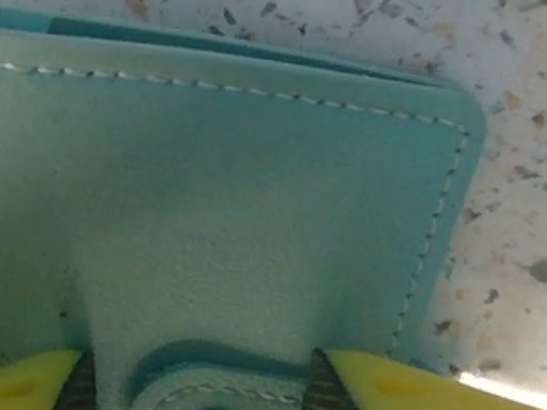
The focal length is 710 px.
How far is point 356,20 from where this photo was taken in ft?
0.311

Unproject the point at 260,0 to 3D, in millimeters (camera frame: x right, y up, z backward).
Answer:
(-2, 28, -97)

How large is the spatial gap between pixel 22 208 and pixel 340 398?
4.0 centimetres

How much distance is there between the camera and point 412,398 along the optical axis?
0.079 metres

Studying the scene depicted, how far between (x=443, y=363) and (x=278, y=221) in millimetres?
39

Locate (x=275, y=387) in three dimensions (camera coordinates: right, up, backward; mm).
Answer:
(0, -23, -94)

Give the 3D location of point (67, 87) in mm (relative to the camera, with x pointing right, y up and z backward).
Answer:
(-22, 12, -72)

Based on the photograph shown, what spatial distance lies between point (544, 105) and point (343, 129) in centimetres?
2.8

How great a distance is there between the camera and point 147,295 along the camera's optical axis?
0.087m

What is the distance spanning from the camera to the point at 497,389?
10.9cm

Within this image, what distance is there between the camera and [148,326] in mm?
88

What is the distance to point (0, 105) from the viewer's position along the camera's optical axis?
0.228 ft

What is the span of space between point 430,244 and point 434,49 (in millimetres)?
25

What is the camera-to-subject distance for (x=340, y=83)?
0.268 ft

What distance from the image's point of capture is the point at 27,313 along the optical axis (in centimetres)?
8.4

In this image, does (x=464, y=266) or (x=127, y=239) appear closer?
(x=127, y=239)

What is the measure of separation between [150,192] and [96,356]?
2.3cm

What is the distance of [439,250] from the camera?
9.4 centimetres

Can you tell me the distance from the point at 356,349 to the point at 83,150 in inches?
1.78
